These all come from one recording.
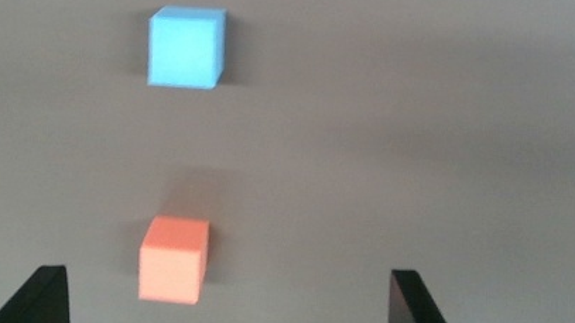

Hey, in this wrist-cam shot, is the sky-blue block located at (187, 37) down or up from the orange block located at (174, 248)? up
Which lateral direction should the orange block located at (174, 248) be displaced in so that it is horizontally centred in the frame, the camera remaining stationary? right
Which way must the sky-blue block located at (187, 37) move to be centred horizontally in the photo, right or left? right
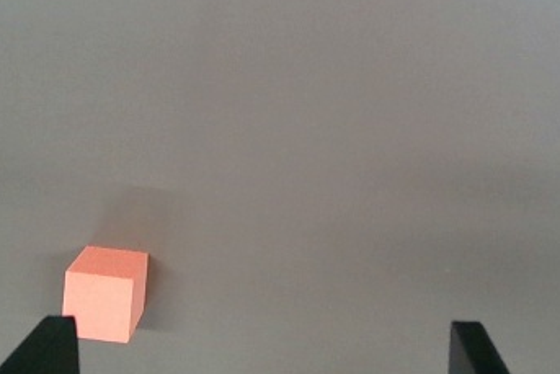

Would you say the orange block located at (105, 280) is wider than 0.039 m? yes
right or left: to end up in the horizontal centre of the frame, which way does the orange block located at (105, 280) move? right
